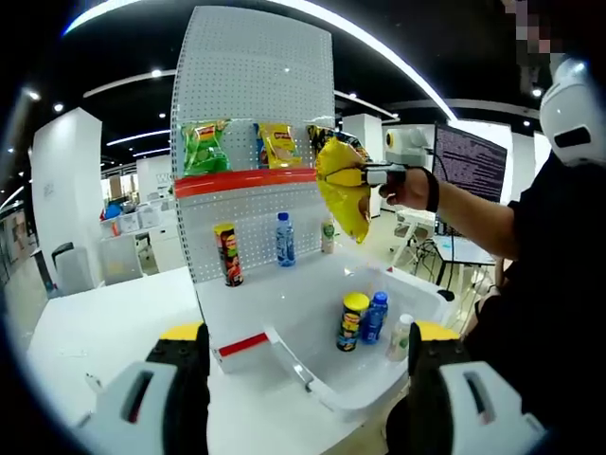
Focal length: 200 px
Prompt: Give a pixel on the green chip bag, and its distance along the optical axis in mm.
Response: x=204, y=144, 379mm

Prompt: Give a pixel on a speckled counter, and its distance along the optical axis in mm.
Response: not in frame

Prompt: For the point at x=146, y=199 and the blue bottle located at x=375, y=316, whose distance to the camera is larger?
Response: the point at x=146, y=199

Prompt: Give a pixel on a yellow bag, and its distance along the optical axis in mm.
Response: x=277, y=144, 591mm

